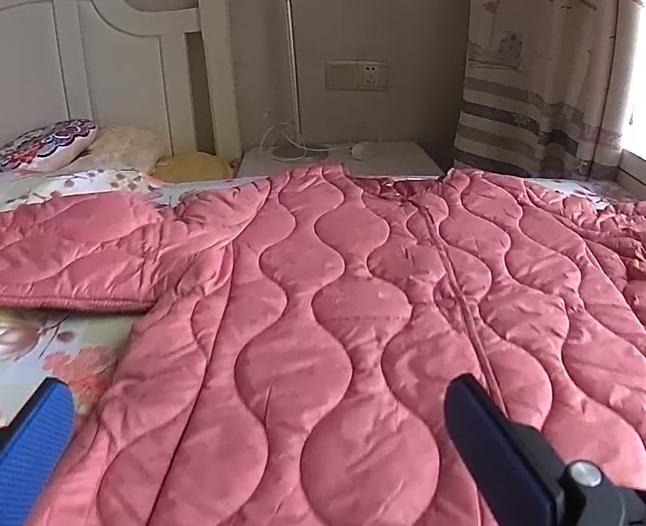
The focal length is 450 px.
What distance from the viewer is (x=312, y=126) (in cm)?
131.7

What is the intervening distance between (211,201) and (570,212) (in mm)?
453

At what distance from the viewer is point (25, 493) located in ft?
0.23

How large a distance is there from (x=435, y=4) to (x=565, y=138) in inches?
24.19

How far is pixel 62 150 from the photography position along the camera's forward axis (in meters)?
0.94

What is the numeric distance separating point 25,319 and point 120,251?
0.12 m

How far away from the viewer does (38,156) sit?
89.1 centimetres

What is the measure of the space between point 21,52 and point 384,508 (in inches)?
59.37

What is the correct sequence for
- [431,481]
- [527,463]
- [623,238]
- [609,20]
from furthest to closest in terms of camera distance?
[609,20], [623,238], [431,481], [527,463]

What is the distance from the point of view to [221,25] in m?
1.10

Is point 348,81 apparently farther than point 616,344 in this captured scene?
Yes

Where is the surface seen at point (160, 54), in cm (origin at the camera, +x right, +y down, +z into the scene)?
(-45.3, -60.6, 113.3)

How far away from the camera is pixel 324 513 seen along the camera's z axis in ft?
0.68

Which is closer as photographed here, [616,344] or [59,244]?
[616,344]

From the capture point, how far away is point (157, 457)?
0.762 ft

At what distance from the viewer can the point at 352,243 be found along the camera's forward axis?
1.493ft

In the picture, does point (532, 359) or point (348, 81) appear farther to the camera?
point (348, 81)

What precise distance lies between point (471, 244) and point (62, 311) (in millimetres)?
420

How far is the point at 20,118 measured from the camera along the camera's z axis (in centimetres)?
115.8

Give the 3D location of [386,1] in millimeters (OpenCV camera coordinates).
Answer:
(207, -751, 1136)

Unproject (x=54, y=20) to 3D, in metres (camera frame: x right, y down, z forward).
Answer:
(-0.783, -0.743, 1.024)

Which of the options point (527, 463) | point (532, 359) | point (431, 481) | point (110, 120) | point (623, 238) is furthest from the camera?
point (110, 120)

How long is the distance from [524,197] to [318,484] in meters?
0.47
